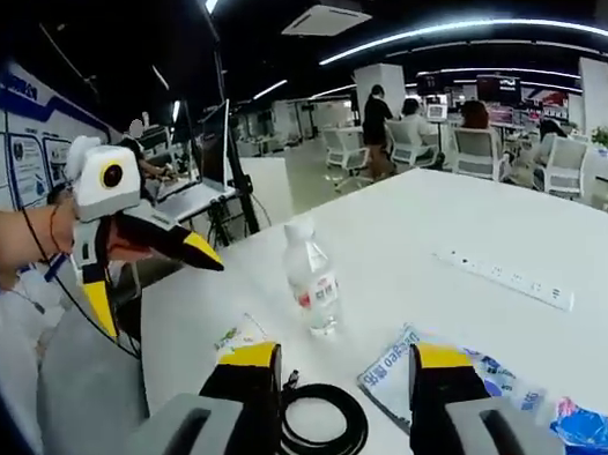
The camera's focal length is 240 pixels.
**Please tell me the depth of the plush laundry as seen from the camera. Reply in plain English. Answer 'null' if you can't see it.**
null

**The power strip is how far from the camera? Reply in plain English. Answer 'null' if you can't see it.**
The picture puts the power strip at a depth of 12.3 inches.

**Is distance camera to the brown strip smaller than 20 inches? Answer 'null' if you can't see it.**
null

